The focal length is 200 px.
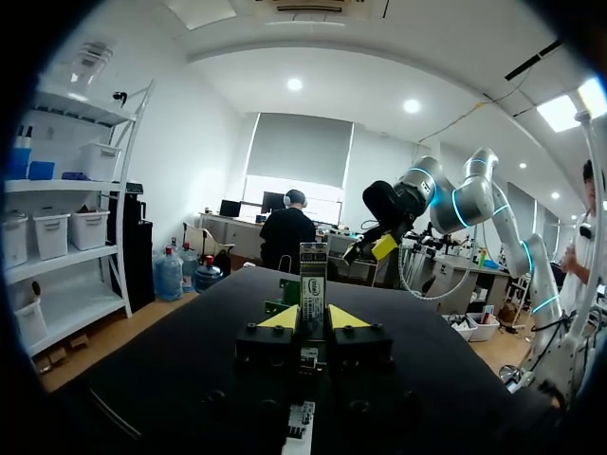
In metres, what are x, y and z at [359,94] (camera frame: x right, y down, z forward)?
(0.586, -1.721, 2.017)

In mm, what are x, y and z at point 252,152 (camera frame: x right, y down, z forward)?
(-1025, -1357, 3099)

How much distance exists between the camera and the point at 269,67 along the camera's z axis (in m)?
1.656

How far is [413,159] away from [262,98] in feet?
8.667

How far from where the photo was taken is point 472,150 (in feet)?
7.668

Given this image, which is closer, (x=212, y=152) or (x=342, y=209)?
(x=212, y=152)

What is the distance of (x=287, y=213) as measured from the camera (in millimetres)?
1843

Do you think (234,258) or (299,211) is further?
(234,258)

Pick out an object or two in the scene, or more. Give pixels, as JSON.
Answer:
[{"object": "optical module", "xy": [314, 275]}]

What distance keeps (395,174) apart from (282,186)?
184.4 centimetres

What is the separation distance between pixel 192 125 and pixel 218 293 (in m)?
2.396

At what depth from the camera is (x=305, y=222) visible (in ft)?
6.075

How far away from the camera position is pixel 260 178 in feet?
10.290

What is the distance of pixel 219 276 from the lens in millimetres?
1514

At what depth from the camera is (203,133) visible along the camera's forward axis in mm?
2157

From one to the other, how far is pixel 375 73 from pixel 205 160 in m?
2.416

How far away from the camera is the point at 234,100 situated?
2.519 m

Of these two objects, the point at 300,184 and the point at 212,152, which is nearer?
the point at 212,152
